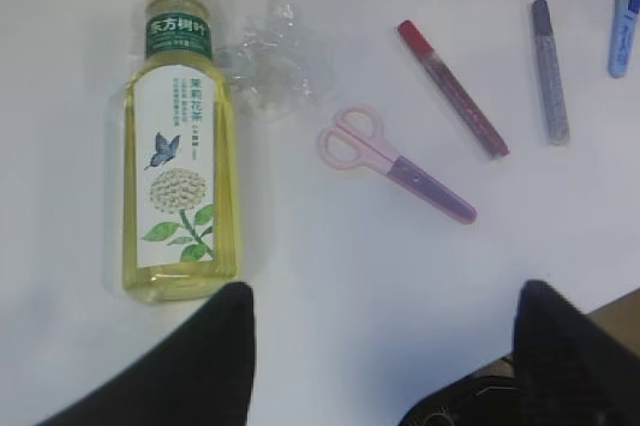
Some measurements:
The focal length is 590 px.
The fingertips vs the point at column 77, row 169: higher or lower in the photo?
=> Lower.
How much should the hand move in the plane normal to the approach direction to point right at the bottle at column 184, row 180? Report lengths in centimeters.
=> 10.8 centimeters left; 5.1 centimeters down.
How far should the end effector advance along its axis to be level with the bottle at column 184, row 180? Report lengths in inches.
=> About 7.8 inches.
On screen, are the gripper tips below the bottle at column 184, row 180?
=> Yes.
